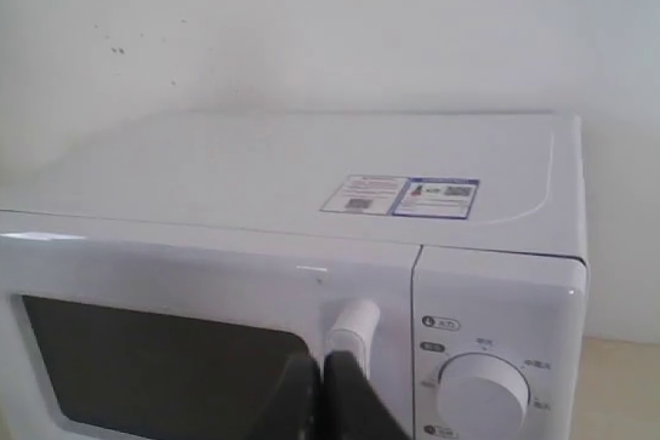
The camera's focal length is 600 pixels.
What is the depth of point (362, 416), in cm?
9.0
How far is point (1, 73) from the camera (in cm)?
77.4
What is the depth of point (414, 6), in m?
0.559
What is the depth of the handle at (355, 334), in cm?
30.7
